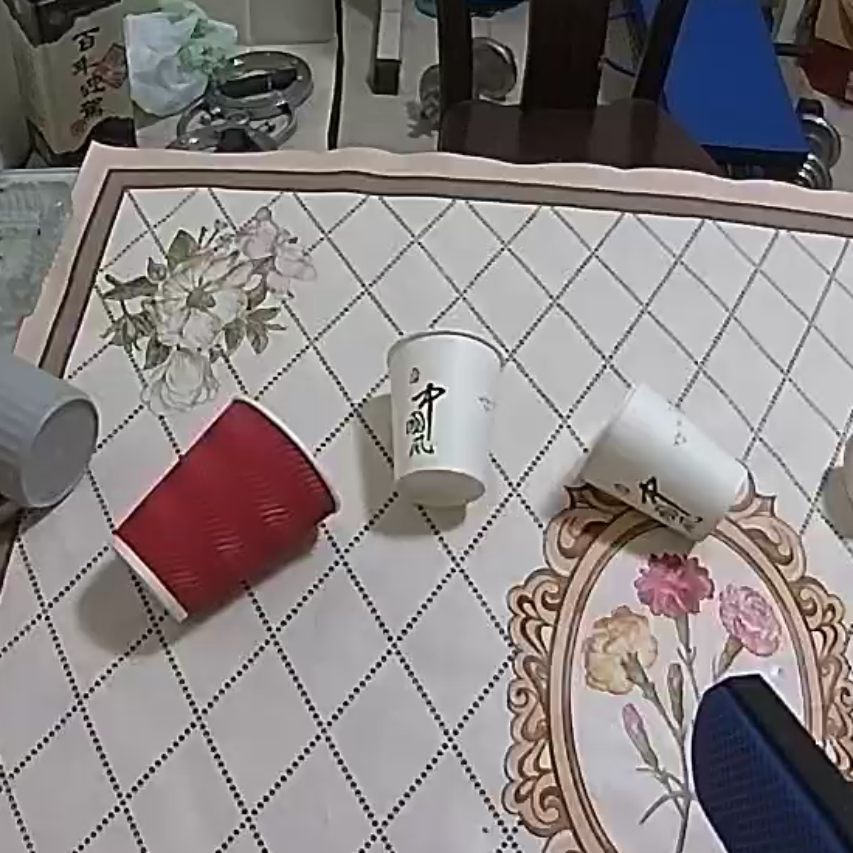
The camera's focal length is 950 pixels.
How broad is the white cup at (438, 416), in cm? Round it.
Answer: roughly 6 cm
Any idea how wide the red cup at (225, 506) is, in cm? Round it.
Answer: roughly 11 cm
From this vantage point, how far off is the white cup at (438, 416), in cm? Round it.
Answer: roughly 53 cm
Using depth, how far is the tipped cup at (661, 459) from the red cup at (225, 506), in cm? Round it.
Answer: roughly 24 cm
